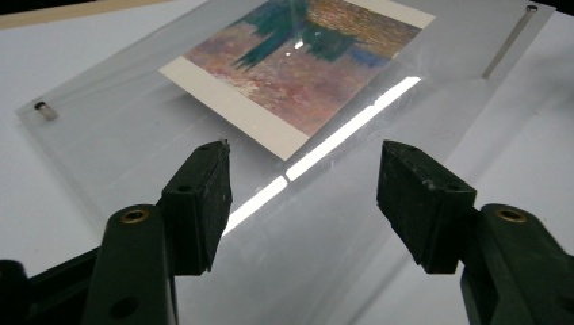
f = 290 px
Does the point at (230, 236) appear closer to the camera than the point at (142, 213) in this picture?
no

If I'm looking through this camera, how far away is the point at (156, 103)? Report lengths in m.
0.229 m

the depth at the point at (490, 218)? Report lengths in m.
0.068 m

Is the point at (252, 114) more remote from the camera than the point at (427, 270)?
yes

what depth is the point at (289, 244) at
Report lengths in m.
0.156 m

